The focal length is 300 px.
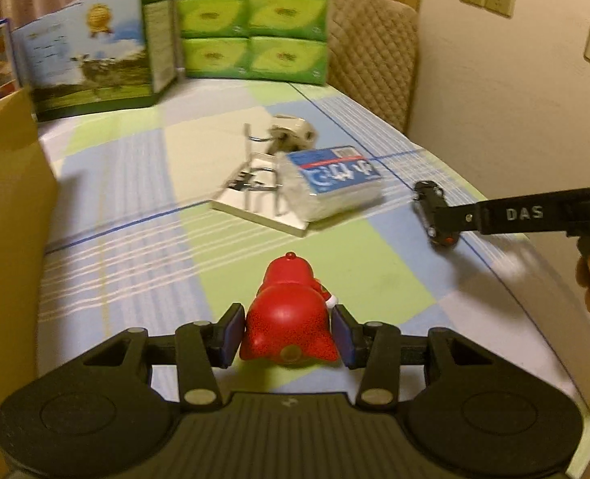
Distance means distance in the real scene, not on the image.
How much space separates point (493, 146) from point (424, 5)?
47.3 centimetres

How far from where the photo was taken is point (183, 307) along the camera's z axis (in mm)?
190

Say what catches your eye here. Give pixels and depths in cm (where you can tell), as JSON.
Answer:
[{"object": "cardboard box", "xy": [5, 207]}, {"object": "red toy", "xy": [289, 325], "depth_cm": 12.5}, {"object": "checked cloth", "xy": [143, 224], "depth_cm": 23.7}]

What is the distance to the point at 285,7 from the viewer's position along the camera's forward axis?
1.218 ft

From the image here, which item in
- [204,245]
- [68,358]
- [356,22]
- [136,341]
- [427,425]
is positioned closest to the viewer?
[427,425]

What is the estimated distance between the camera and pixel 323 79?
46.3 centimetres

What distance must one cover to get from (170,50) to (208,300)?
0.450 meters

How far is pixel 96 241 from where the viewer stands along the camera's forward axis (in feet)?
0.724

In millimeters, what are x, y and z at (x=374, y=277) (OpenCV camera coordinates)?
(58, 28, 216)

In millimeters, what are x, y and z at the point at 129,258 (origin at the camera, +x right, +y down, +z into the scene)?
(-130, 15, 213)

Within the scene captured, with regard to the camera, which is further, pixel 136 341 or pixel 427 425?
pixel 136 341

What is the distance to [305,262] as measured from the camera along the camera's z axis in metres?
0.158

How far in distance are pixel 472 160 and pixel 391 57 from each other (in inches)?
14.48

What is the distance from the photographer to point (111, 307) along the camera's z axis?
0.596 ft

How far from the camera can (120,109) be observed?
39.2 centimetres

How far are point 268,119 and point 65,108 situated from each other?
36.8 centimetres

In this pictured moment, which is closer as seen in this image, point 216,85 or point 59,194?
point 59,194

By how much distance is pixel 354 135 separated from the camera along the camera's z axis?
36.3 centimetres
